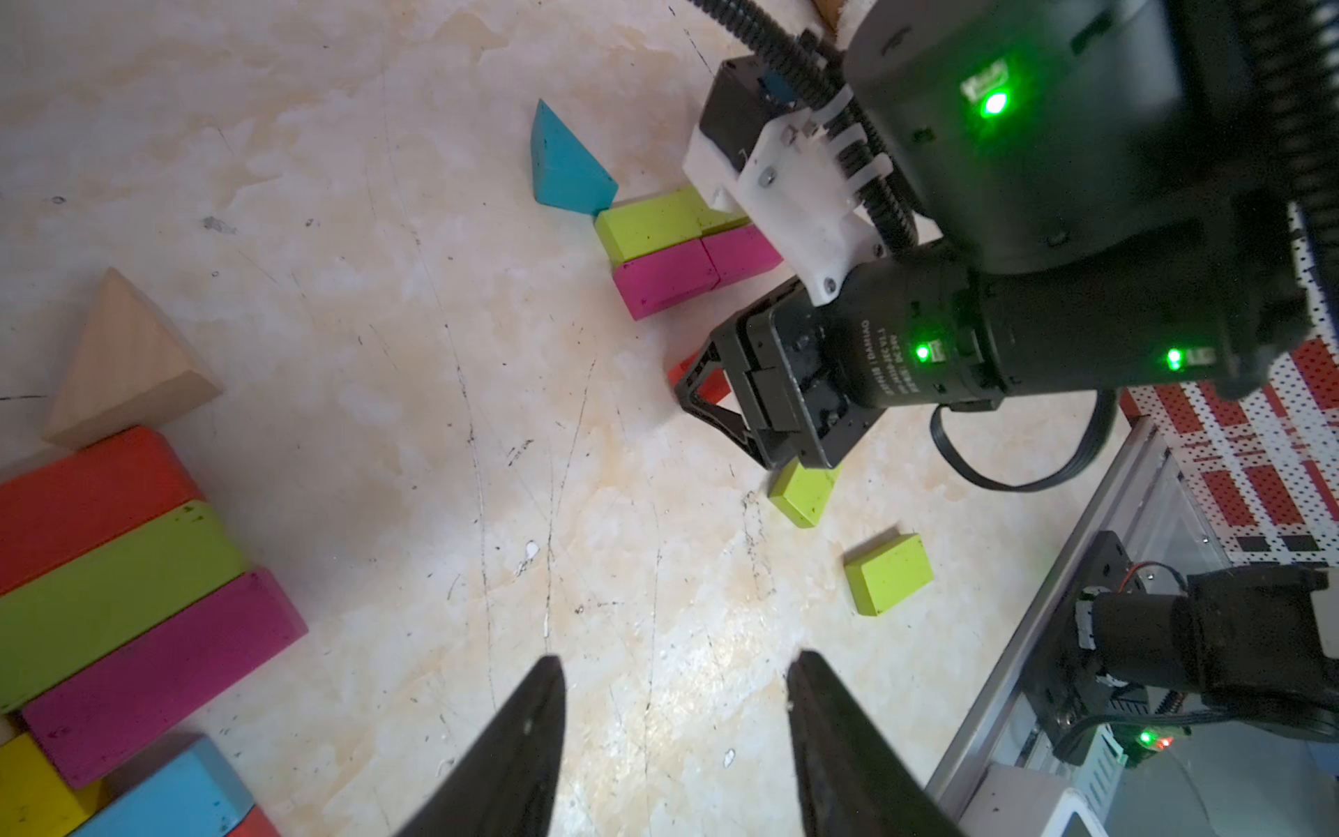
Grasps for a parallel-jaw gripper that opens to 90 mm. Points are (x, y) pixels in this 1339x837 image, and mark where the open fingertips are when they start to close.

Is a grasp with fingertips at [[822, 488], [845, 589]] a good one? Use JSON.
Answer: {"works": false, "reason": "slips"}

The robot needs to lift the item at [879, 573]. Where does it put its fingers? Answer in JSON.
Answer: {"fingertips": [[870, 530], [898, 614]]}

